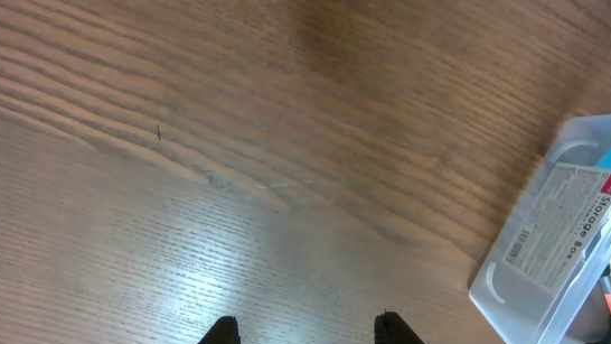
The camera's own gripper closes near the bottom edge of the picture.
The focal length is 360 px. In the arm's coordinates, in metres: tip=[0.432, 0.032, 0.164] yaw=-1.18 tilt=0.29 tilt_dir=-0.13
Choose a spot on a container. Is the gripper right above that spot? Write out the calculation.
Container: pixel (545, 312)
Where the gripper would land: (289, 200)
Gap right in the image ≈ 0.144 m
Gap up in the image ≈ -0.051 m
Image right, in the arm's axes = (cos(yaw), sin(yaw)) = (cos(-1.18), sin(-1.18)) = (0.381, -0.925)
Image up, in the arm's axes = (-sin(yaw), cos(yaw)) = (0.925, 0.381)
Move = gap right * image right + gap up * image up = 0.144 * (0.381, -0.925) + (-0.051) * (0.925, 0.381) = (0.008, -0.153) m
Target = tip + move = (0.432, 0.032) + (0.008, -0.153) = (0.440, -0.121) m
Length of the move = sqrt(0.008^2 + (-0.153)^2) = 0.153 m
Lined up (within 0.02 m)? 0.153 >= 0.02, so no
